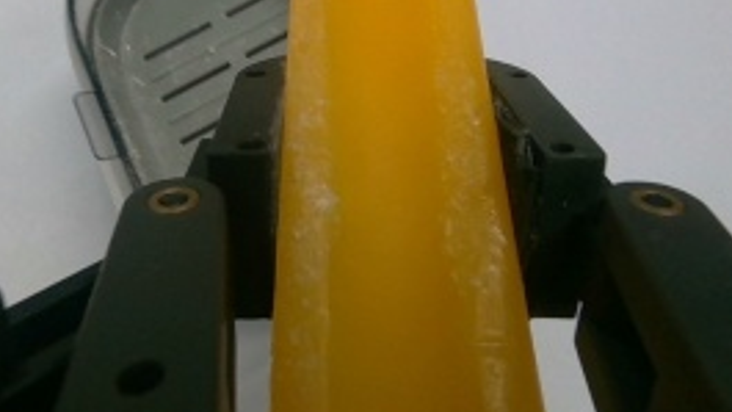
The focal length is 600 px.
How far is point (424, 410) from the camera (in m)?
0.065
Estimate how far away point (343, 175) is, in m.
0.081
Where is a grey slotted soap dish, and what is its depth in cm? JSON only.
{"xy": [178, 4], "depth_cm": 20.3}
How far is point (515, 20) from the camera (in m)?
0.254
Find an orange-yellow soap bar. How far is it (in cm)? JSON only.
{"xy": [404, 371], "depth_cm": 6.8}
